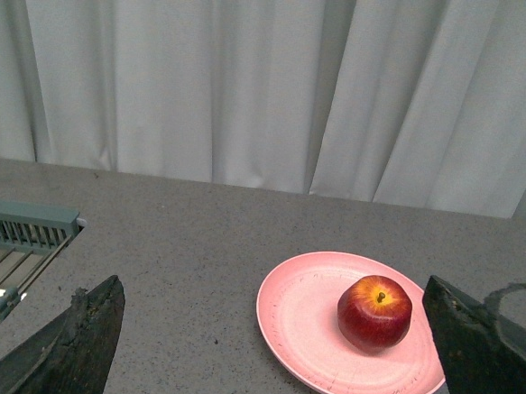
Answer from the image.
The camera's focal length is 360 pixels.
1. Along the gripper's pointing direction, would the plate at (300, 292) lie beyond a 70 cm advance? Reply YES or NO.
NO
2. What's the remaining forward stroke to the apple at (374, 308)? Use centimeters. Digits only.
20.3
3. Before approaching the plate at (300, 292), how far must I move horizontally and vertically to be lined up? Use centimeters. Digits only. Positive means right and up.
+7.7, -25.9
4. Horizontal and vertical move so the jaws point at the apple at (374, 308)? Use centimeters. Digits only. Use signs: + is right and up.
+13.6, -20.2
